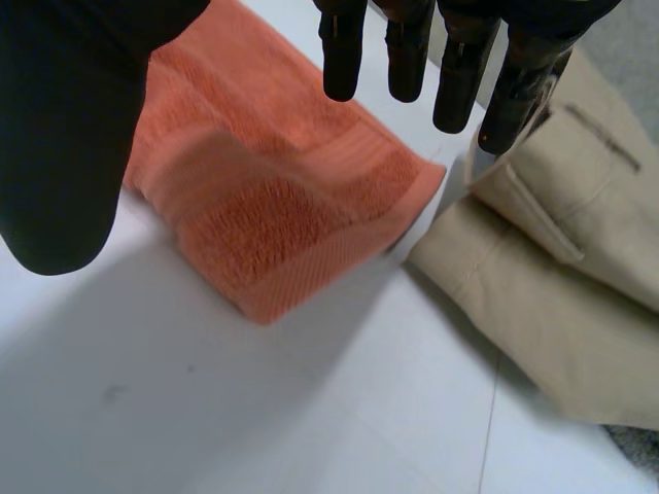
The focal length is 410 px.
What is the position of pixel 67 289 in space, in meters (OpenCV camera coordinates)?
(-0.084, 0.015, 0.130)

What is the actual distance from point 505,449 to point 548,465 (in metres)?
0.030

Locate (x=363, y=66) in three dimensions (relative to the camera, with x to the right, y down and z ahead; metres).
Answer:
(0.038, -0.176, 0.400)

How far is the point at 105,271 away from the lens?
0.460 feet

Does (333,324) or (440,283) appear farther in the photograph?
(440,283)

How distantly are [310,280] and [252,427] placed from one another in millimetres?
66

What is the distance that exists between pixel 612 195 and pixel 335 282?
13.1 cm

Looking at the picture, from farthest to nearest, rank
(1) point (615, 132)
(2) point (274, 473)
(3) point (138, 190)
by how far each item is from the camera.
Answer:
1. (1) point (615, 132)
2. (3) point (138, 190)
3. (2) point (274, 473)

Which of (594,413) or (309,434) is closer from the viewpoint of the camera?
(309,434)

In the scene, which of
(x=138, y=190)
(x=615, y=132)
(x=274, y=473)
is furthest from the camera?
(x=615, y=132)

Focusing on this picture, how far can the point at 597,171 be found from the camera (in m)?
0.180

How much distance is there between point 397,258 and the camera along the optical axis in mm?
228

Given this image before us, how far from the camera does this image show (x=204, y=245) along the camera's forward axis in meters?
0.160

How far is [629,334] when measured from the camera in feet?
0.596

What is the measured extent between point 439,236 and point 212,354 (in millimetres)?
132

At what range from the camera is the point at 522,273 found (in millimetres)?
198

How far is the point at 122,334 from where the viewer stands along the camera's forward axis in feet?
0.430

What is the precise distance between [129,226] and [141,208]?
0.42 inches

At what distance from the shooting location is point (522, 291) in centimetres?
19.9

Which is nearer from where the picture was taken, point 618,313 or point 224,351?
point 224,351

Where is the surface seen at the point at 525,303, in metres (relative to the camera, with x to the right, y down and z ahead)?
(0.098, 0.029, 0.199)

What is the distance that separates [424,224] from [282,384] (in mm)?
163

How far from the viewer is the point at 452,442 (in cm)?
17.8
